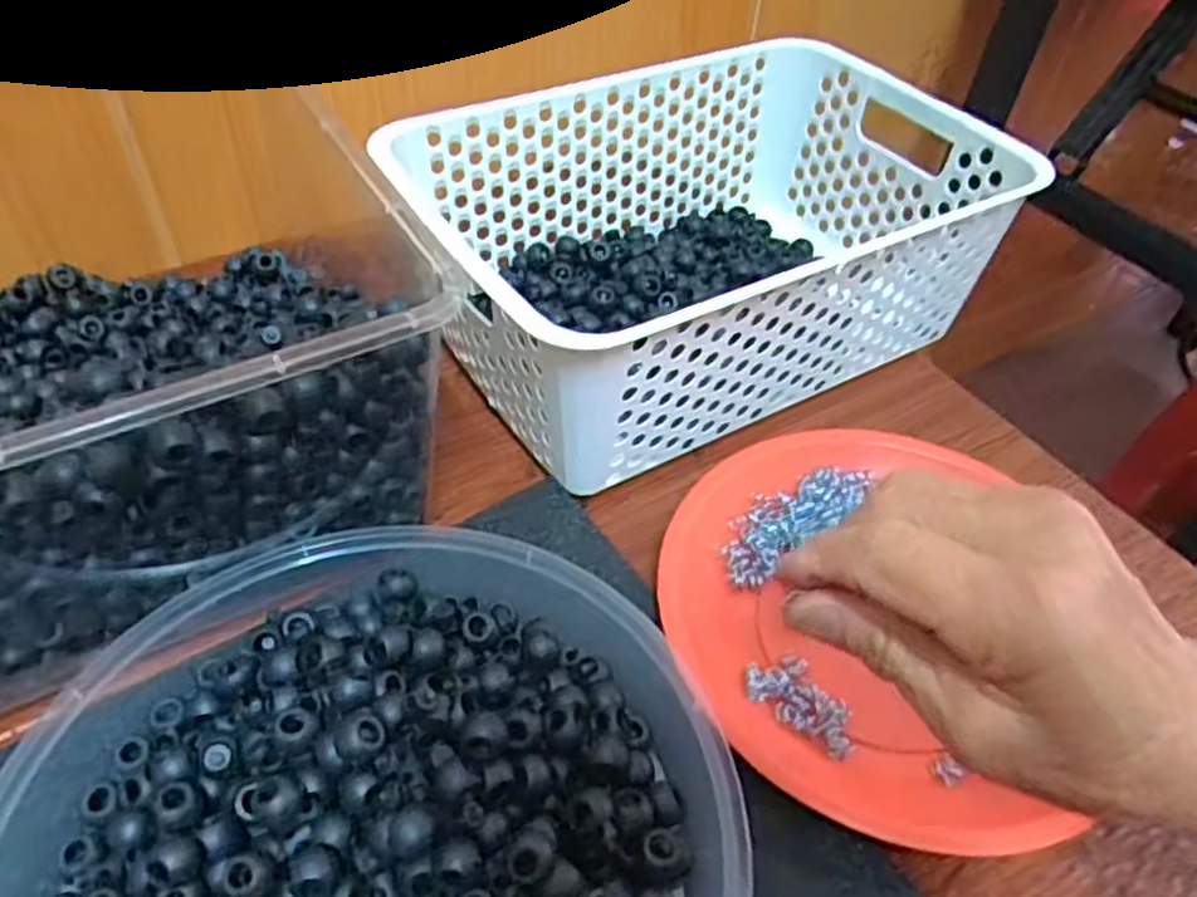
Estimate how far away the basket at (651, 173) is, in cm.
46.9
